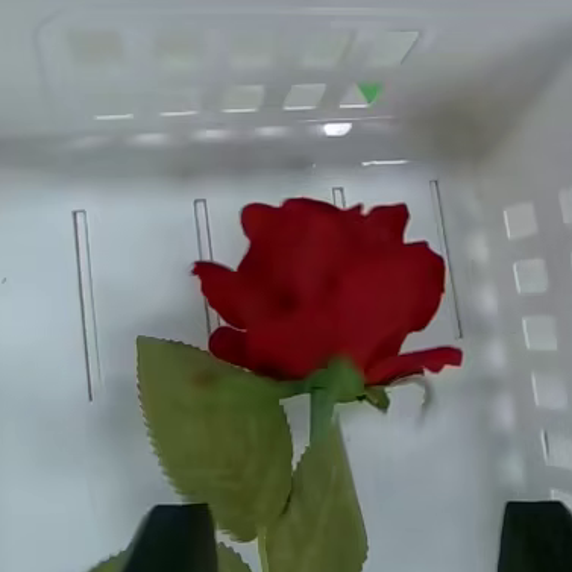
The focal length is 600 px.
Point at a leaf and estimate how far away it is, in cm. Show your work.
Location: (229, 440)
Endpoints: (155, 448), (285, 416)
Apparent size = √((285 - 155)² + (448 - 416)²) = 134 px
Physical size ≈ 4.2 cm
Distance from the camera = focal length × physical size / apparent size = 600 × 4.2 / 134 = 18.8 cm
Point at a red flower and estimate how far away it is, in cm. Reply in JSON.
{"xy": [302, 286], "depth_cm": 19.8}
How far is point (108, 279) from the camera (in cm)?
23.4
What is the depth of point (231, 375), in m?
0.20
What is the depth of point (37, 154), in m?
0.23
